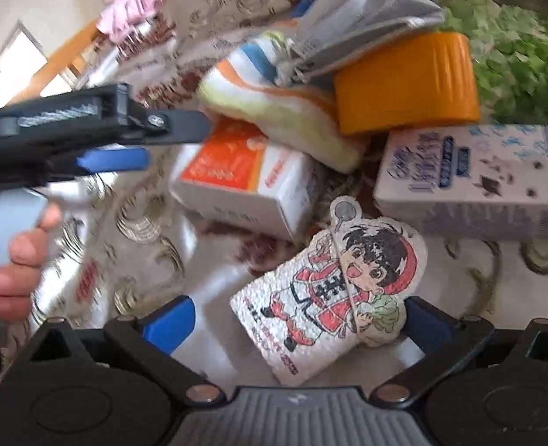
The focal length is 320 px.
(1) From this vantage point, how far off is pixel (392, 122) (m)? Digits only.
Solution: 0.148
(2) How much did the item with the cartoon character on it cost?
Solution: Can't tell from the photo.
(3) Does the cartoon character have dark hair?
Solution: Yes, the character's hair is dark.
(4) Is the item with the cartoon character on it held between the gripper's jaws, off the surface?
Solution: No, it is lying on the surface.
(5) Please tell me the depth of pixel (537, 234) as seen from the camera. (in m) Digits only.
Solution: 0.118
(6) Please report the distance between the lens and the point at pixel (330, 293). (in m) Digits only.
Solution: 0.132
(7) Pixel (408, 73) further away than pixel (210, 370)?
Solution: No
